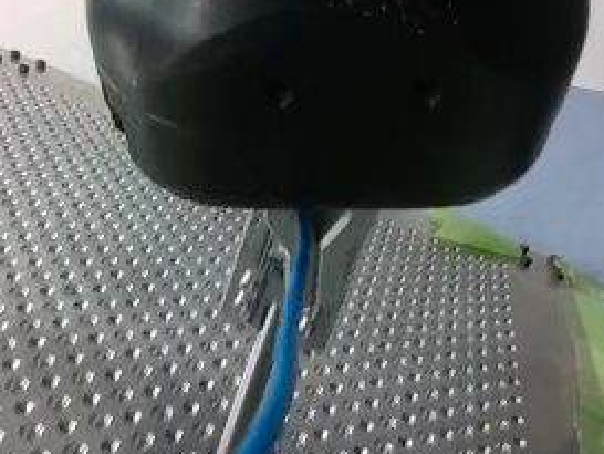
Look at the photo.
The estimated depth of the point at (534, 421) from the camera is 15.1in.
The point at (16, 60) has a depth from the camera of 26.3in.
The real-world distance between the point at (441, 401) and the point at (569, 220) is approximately 17.6in.
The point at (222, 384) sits 12.8in from the camera.
